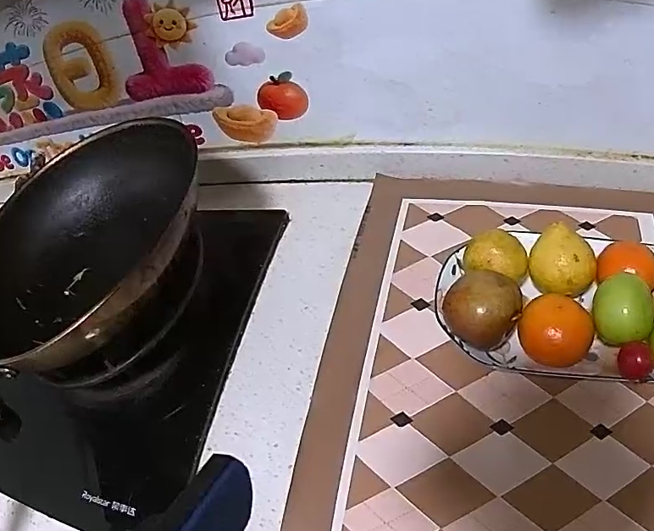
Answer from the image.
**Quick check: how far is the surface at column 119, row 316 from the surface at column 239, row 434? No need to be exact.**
About 145 mm.

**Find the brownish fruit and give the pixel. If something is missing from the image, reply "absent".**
column 482, row 308

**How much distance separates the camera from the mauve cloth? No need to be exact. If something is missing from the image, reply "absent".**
absent

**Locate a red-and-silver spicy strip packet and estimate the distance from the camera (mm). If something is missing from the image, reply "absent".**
absent

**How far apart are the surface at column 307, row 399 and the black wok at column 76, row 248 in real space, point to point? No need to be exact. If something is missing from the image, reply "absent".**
About 333 mm.

